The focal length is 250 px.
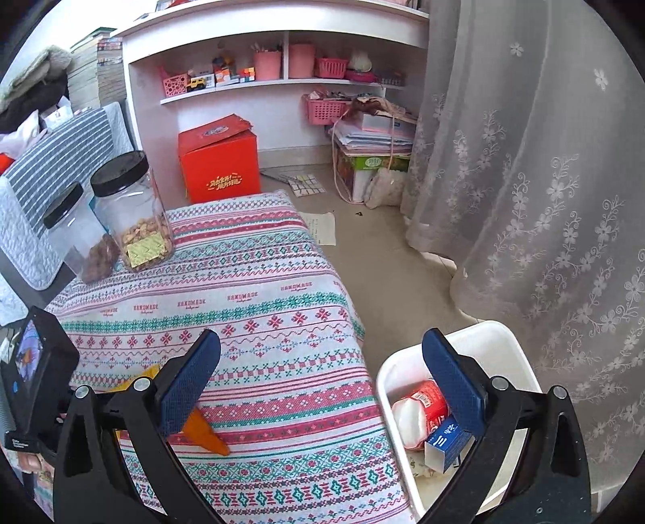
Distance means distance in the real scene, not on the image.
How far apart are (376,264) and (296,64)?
0.777 metres

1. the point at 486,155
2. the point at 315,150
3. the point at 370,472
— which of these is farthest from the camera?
the point at 315,150

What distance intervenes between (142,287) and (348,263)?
0.555m

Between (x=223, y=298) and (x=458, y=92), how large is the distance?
632mm

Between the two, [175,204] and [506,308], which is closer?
[506,308]

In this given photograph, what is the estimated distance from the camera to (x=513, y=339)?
0.876 feet

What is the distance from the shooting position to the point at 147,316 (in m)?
0.269

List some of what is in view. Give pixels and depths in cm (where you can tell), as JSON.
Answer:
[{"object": "white bin", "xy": [504, 339], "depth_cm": 27.8}, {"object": "lace curtain", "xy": [544, 181]}, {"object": "blue carton", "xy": [447, 443]}, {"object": "red box", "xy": [219, 161], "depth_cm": 69.5}, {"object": "orange wrapper", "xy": [205, 435], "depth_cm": 16.0}]

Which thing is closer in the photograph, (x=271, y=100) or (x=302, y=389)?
(x=302, y=389)

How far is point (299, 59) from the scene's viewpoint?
68.2 cm

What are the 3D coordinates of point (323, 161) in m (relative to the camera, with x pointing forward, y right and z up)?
(1.165, 0.002, 0.502)

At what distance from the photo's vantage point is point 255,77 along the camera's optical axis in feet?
2.364

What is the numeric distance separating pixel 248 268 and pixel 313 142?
97.2cm

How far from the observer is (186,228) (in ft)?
1.270

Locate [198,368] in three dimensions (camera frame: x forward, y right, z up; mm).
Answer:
(82, -49, -41)

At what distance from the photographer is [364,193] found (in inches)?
35.93

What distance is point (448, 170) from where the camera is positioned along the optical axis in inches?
20.97

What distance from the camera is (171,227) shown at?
15.26 inches
